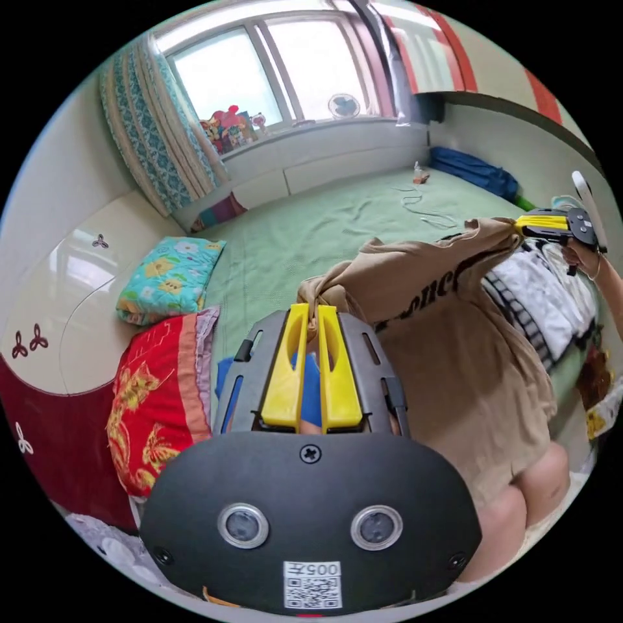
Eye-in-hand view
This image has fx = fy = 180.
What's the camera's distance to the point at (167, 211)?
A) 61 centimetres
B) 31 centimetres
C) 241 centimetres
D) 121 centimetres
D

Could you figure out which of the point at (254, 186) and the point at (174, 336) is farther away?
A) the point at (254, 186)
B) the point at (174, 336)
A

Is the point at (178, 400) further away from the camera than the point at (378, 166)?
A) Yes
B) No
B

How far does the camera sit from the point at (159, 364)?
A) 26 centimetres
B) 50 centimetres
B

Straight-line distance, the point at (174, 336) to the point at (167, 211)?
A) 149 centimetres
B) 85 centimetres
A

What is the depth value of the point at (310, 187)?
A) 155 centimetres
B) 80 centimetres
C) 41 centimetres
A

